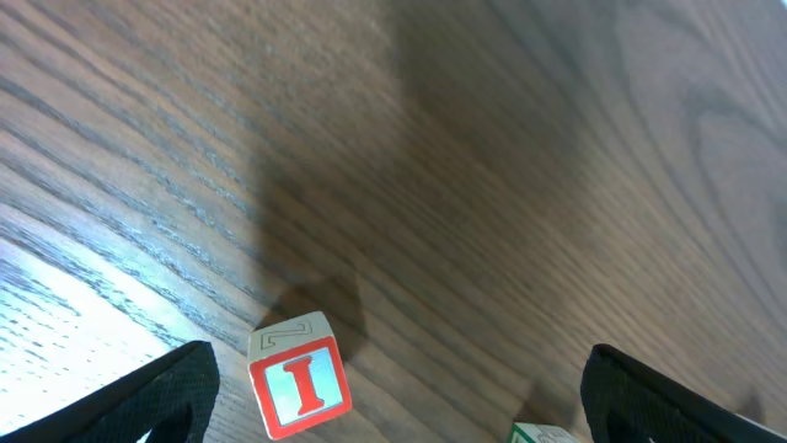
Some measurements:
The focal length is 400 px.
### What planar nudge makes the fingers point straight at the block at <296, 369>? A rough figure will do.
33 millimeters left / 33 millimeters down.

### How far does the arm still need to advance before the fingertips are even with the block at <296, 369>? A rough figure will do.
Approximately 29 millimeters.

